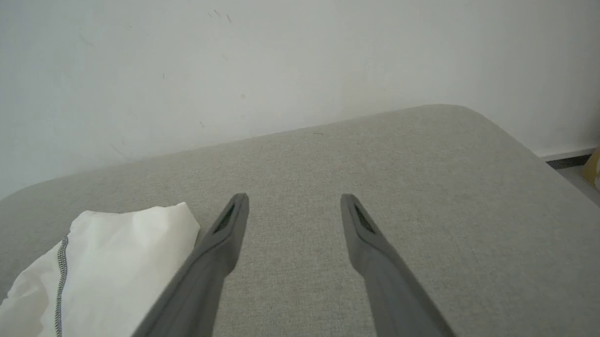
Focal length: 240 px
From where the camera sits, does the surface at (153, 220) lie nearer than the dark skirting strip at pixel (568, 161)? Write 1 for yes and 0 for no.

1

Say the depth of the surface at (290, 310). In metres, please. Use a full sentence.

The estimated depth of the surface at (290, 310) from the camera is 0.211 m.

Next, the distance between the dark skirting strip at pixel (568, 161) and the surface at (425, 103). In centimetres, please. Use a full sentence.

Going straight from the dark skirting strip at pixel (568, 161) to the surface at (425, 103) covers 54.8 cm.

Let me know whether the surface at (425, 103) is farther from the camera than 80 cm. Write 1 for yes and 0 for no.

0

